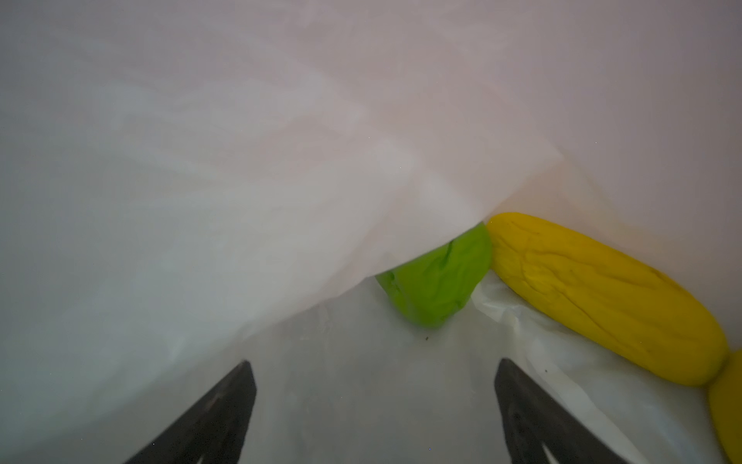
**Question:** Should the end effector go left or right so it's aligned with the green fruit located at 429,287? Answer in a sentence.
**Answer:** With respect to the fingers, the green fruit located at 429,287 is located on the right.

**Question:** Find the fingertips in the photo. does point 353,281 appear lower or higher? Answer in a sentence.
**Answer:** Point 353,281 is higher in the photo.

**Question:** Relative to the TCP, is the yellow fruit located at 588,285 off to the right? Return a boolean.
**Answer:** True

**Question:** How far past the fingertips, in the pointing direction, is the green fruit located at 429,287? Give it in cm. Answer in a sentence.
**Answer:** In the pointing direction, the distance still to close between the jaws and the green fruit located at 429,287 is 5.3cm.

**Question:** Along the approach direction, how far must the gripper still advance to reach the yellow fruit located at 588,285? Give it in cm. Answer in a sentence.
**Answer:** Moving straight along its axis, the tool tip reaches the level of the yellow fruit located at 588,285 after 5.2cm.

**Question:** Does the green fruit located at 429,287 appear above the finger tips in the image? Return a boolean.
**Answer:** True.

